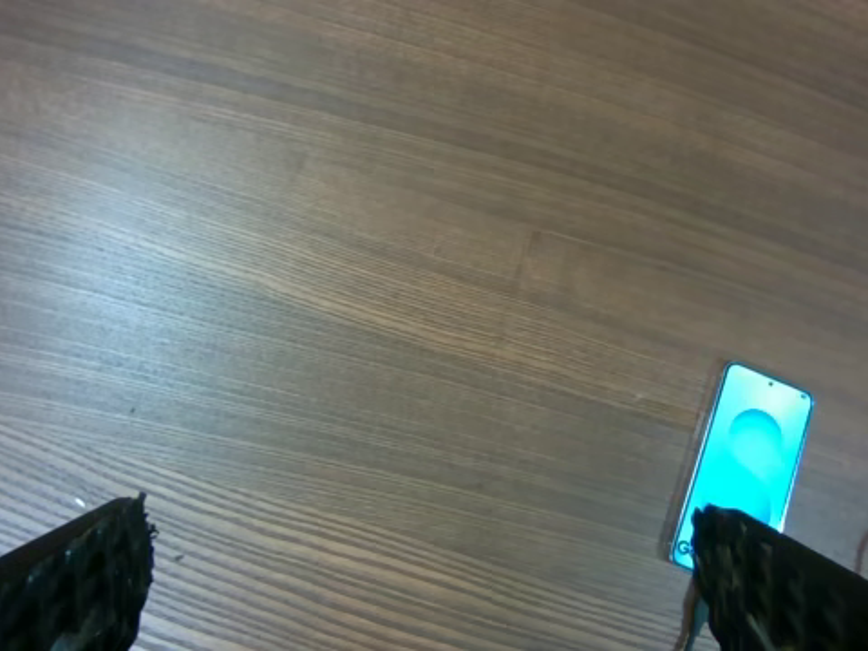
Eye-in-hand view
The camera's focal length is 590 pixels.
How far off are the gripper fingertips from the phone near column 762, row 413? (Unit: millimetres) Reply in plain English. The phone lies roughly 393 mm from the fingertips.
